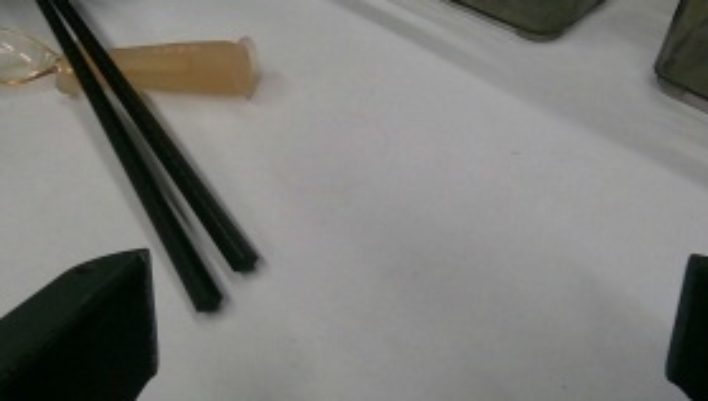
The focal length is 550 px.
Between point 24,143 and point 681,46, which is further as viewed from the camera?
point 24,143

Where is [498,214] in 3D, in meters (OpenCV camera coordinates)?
(0.042, 0.004, 0.160)

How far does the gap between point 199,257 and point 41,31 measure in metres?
0.17

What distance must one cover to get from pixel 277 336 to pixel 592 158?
0.11m

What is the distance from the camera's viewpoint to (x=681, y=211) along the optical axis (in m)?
0.15

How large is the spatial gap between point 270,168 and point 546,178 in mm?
87

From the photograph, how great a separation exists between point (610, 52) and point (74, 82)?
0.20 m

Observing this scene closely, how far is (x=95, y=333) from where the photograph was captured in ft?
0.23

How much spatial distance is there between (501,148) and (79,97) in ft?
0.53

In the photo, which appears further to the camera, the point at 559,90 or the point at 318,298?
the point at 559,90

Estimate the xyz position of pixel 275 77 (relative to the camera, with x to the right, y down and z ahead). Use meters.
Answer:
(-0.030, -0.047, 0.215)

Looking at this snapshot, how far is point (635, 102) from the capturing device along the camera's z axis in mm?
185

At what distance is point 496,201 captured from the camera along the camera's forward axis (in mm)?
163

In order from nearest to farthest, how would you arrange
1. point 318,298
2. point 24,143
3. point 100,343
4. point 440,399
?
1. point 100,343
2. point 440,399
3. point 318,298
4. point 24,143

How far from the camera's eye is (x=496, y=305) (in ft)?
0.46

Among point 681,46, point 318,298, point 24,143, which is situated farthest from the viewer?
point 24,143

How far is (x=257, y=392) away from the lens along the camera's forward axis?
0.13m

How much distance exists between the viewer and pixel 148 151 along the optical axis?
196mm

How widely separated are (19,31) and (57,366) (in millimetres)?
252

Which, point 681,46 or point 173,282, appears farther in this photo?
point 681,46

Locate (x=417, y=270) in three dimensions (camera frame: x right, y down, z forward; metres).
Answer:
(0.017, 0.019, 0.150)

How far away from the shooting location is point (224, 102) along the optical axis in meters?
0.21

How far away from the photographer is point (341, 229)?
0.533 feet
